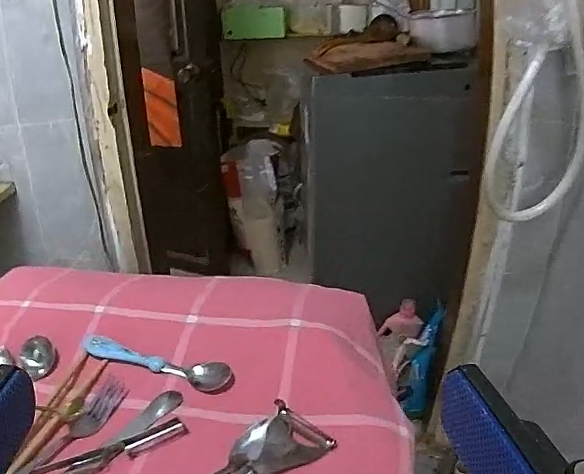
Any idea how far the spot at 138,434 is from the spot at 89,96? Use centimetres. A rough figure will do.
About 64 centimeters, straight-line.

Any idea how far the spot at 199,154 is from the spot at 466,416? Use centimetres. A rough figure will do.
About 160 centimeters, straight-line.

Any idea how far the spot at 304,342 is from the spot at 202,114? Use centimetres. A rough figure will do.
About 129 centimeters, straight-line.

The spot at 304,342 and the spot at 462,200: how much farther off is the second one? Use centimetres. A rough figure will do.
About 78 centimeters.

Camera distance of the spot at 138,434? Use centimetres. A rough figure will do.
Close to 34 centimeters.

